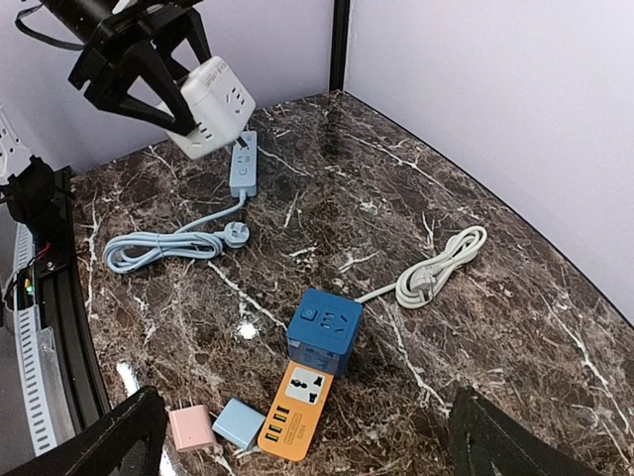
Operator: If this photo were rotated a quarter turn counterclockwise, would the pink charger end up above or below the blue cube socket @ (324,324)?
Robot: below
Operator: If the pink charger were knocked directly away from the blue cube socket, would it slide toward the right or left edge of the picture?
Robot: left
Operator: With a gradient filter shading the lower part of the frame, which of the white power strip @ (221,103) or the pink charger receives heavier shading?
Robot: the pink charger
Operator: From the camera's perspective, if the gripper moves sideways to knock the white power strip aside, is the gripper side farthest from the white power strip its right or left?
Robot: right
